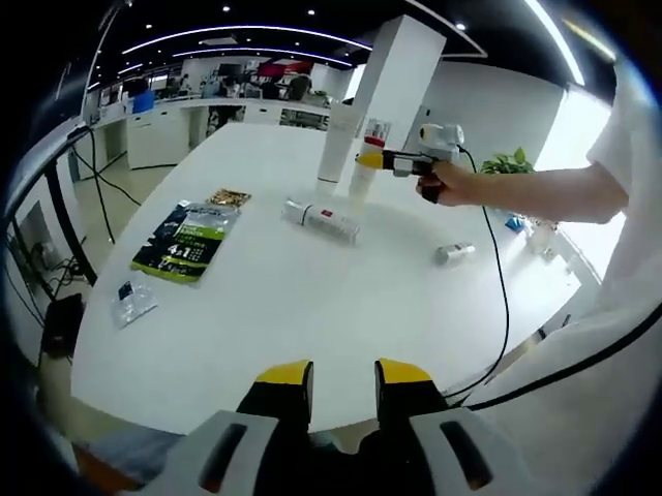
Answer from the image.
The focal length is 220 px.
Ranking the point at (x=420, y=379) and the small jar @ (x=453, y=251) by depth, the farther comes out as the small jar @ (x=453, y=251).
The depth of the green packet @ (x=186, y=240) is two hundred thirty-six millimetres.
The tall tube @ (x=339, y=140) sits three hundred fifty-five millimetres from the camera.
